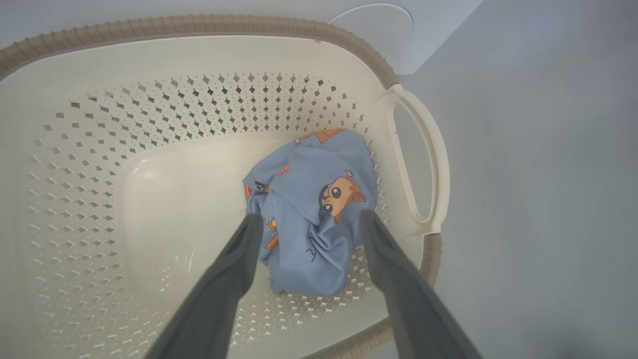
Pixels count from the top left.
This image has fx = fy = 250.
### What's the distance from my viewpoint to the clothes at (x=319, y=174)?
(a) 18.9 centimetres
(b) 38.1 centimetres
(a)

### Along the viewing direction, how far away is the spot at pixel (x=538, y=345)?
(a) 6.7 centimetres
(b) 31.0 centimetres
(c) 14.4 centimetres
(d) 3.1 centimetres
(b)

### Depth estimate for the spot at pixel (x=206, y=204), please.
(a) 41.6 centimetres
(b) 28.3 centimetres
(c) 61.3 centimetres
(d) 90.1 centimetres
(b)

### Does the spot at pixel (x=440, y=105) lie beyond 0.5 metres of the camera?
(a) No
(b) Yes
(a)

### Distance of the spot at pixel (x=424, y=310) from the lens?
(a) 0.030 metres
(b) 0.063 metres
(b)

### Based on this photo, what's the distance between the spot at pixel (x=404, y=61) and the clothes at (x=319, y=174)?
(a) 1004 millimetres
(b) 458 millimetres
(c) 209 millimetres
(c)

